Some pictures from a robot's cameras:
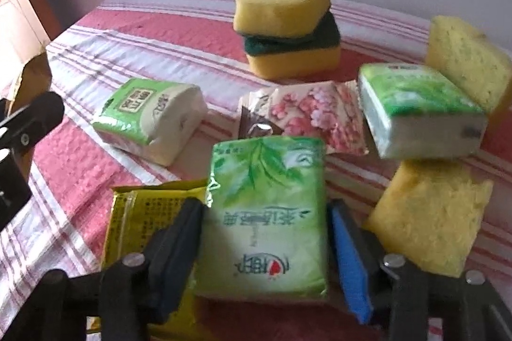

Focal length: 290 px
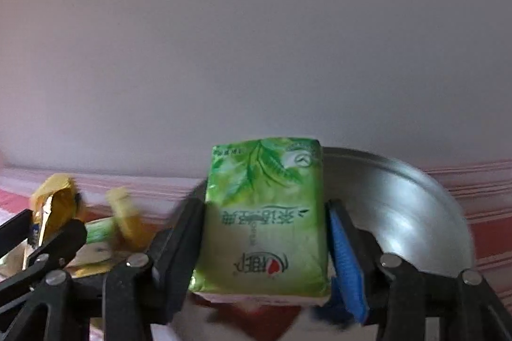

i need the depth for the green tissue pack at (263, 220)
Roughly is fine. 103 mm
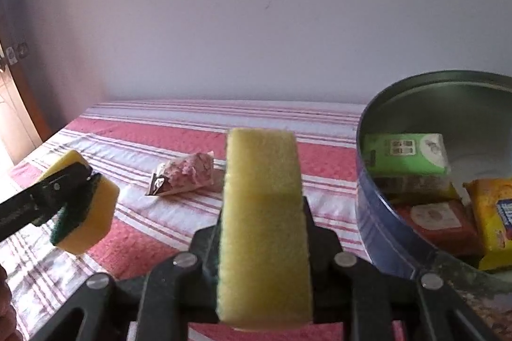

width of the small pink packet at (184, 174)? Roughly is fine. 31 mm
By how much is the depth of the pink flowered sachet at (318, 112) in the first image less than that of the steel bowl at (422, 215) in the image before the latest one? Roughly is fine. 94 mm
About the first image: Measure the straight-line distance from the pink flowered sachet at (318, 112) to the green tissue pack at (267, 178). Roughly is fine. 47 mm
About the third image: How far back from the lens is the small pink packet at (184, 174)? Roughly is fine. 243 mm
